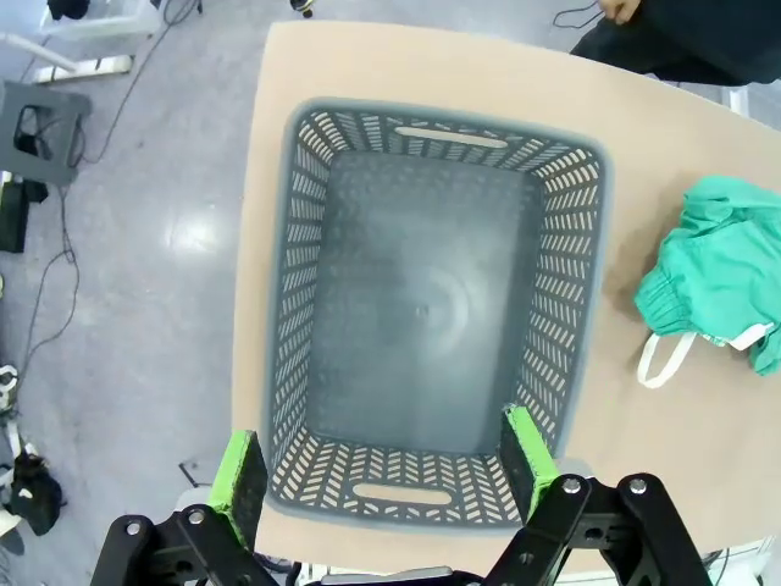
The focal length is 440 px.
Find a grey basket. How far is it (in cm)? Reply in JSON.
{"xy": [435, 287], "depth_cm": 40.4}
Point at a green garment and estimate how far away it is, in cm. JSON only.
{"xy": [714, 281], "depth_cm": 31.3}
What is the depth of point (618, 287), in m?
0.403
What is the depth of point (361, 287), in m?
0.406
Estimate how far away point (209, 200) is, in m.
1.261
